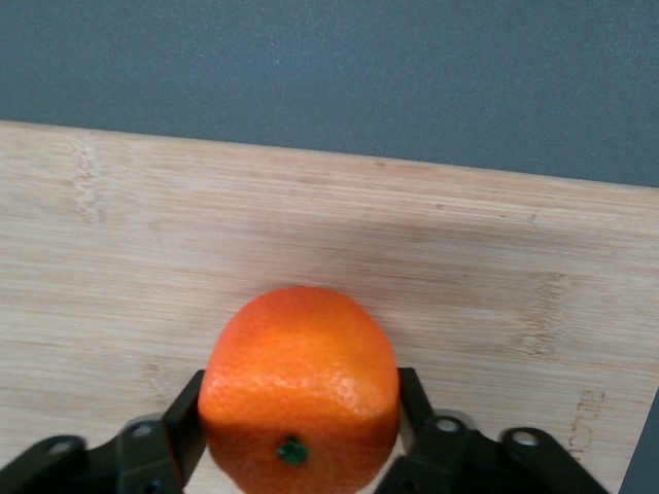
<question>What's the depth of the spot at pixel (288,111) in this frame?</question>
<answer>I'd estimate 15.3 centimeters.</answer>
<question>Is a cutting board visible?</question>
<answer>yes</answer>
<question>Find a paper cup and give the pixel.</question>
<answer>I'd need a view that shows the paper cup, and this one doesn't.</answer>
